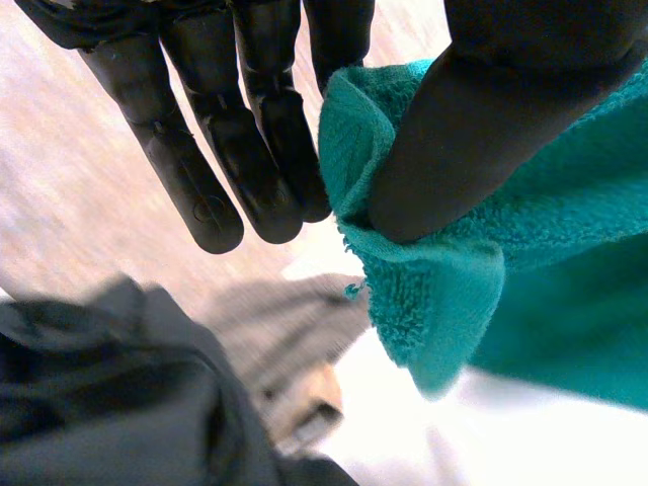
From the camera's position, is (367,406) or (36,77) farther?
(36,77)

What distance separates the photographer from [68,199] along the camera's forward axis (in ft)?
1.898

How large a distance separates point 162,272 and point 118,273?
0.210ft

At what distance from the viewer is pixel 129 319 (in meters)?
0.343

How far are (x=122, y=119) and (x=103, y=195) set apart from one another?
0.116m

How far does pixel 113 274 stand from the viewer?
61.8 centimetres

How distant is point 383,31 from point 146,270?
0.560 metres

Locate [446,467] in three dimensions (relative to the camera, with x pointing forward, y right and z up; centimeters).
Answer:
(25.2, 7.7, -14.1)

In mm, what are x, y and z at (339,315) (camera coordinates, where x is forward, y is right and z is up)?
(395, 15, -68)

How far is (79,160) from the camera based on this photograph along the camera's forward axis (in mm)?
573

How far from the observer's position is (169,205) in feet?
2.043

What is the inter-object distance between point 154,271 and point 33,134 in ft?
0.831

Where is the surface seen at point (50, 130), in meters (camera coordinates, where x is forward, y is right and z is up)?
(0.555, -0.387, 0.164)

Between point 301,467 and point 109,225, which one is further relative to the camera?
point 109,225

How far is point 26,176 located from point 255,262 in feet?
1.154

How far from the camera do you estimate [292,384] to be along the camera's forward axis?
0.345 m

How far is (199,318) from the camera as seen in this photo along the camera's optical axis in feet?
1.300

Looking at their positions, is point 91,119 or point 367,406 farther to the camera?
point 91,119

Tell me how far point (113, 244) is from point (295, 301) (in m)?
0.377

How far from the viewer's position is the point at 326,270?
1.966 ft

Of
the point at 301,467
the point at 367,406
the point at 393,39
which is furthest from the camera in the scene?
the point at 393,39

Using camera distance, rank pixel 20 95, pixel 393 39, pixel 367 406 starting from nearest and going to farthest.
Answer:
pixel 367 406, pixel 20 95, pixel 393 39

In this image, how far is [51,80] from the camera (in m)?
0.544
